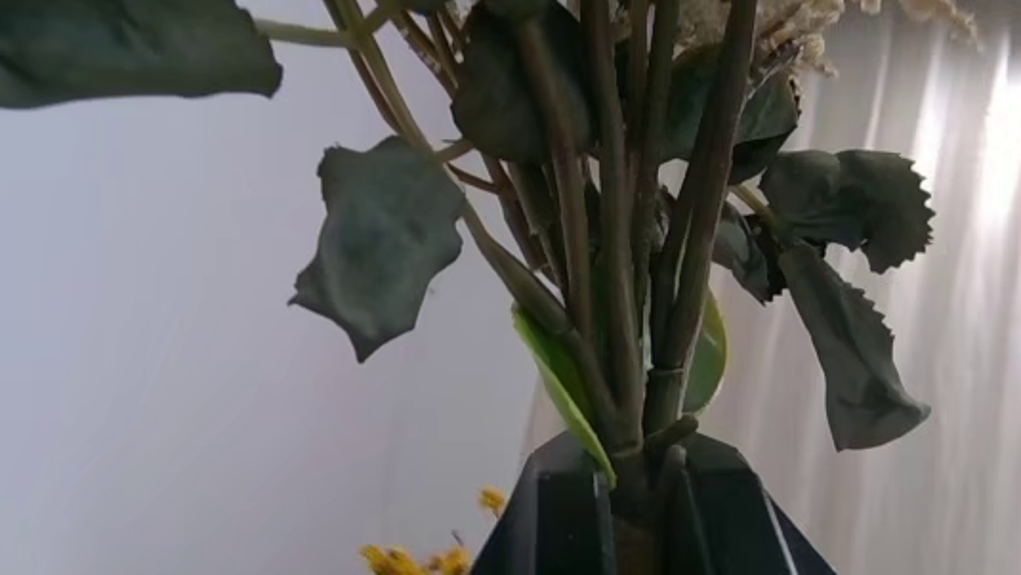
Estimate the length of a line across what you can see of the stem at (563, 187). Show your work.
Real size ≈ 3.6 cm
Opposite edges: (533, 19), (591, 337)
Apparent size = √((591 − 533)² + (337 − 19)²) = 323 px
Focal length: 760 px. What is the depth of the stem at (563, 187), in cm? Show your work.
Depth = focal length × real size ÷ apparent size = 760 × 3.6 ÷ 323 = 8.5 cm
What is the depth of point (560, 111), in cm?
8.4
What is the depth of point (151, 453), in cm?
78.8
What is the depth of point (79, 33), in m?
0.075
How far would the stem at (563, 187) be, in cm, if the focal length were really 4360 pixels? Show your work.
Depth = focal length × real size ÷ apparent size = 4360 × 3.6 ÷ 323 = 48.6 cm
